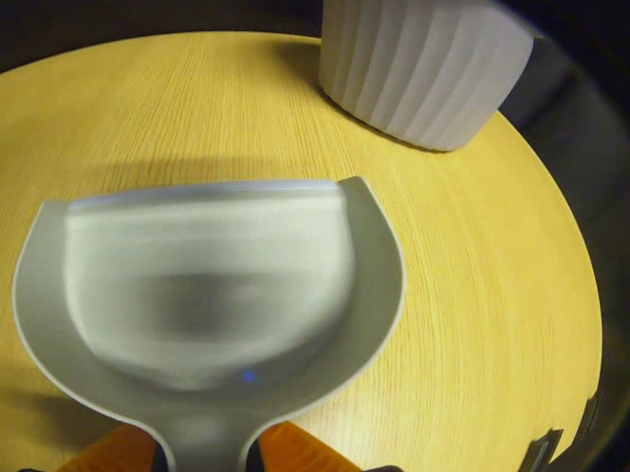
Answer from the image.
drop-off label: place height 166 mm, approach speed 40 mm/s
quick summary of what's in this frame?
A gripper with orange fingers holds a pale grey scoop or dustpan over a light wood table, with a whitish ribbed container behind it.
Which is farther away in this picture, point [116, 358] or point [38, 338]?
point [116, 358]
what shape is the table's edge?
The table's edge is curved, like a round table.
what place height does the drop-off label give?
The place height is 166 mm.
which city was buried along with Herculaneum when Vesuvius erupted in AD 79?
Pompeii
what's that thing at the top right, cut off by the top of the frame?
It's a whitish container with ribbed sides, possibly a pot or jar.
